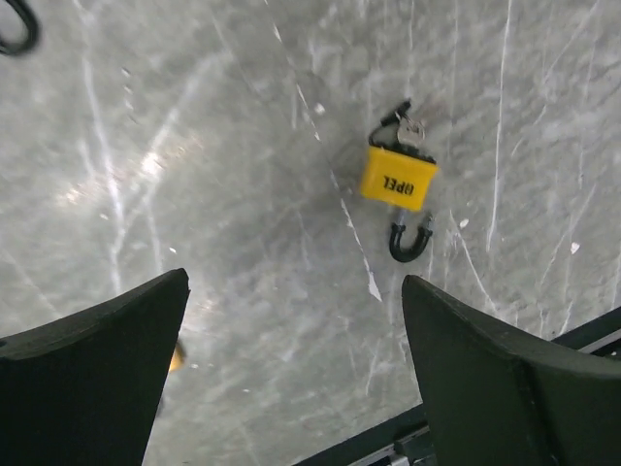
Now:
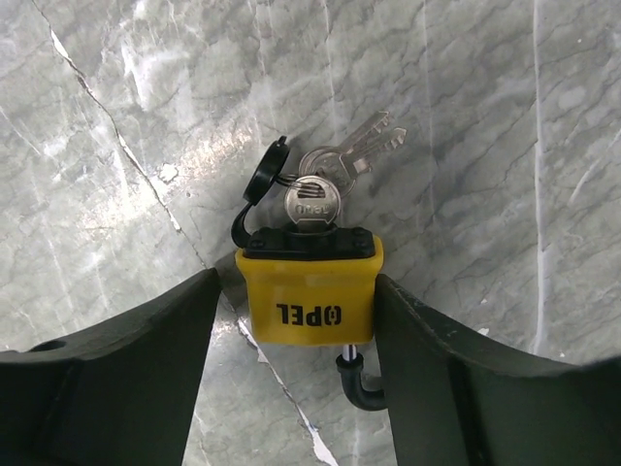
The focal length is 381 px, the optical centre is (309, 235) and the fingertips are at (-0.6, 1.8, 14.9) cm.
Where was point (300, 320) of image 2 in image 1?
[393, 187]
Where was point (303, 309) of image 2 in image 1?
[396, 181]
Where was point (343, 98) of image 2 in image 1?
[412, 84]
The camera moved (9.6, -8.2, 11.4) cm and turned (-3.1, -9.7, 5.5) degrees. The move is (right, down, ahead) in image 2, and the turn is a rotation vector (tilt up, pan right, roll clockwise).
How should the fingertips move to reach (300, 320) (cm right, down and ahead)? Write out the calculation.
In image 1: (393, 187)
Lens distortion: small
With the camera's turn undone = (393, 187) rotated by (3.1, 9.7, -5.5) degrees = (459, 151)
Parallax in y = 151 − 320 = -169 px
Pixels from centre = 151 − 235 = -84 px
Depth = (focal length × move down − pixels from centre × move ahead) / parallax = (381 × (-8.2) − (-84) × 11.4) / (-169) = (-3124.2 − (-957.6)) / (-169) = -2166.6 / (-169) = 12.8 cm
Right of the camera = (x − centre x) × depth / focal length = (300 − 309) × 12.8 / 381 = -0.3 cm
Down from the camera = (y − centre y) × depth / focal length = (320 − 235) × 12.8 / 381 = 2.9 cm
From the fingertips = (right, down, depth) − fingertips = (-0.3, 2.9, 12.8) − (-0.6, 1.8, 14.9) = (0.3, 1.1, -2.1) cm
Between the fingers? yes
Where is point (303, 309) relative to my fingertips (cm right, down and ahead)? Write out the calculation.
In image 1: (396, 181)
Lens distortion: small
With the camera's turn undone = (396, 181) rotated by (3.1, 9.7, -5.5) degrees = (461, 144)
Parallax in y = 144 − 309 = -165 px
Pixels from centre = 144 − 235 = -91 px
Depth = (focal length × move down − pixels from centre × move ahead) / parallax = (381 × (-8.2) − (-91) × 11.4) / (-165) = (-3124.2 − (-1037.4)) / (-165) = -2086.8 / (-165) = 12.6 cm
Right of the camera = (x − centre x) × depth / focal length = (303 − 309) × 12.6 / 381 = -0.2 cm
Down from the camera = (y − centre y) × depth / focal length = (309 − 235) × 12.6 / 381 = 2.4 cm
From the fingertips = (right, down, depth) − fingertips = (-0.2, 2.4, 12.6) − (-0.6, 1.8, 14.9) = (0.4, 0.6, -2.3) cm
Between the fingers? maybe
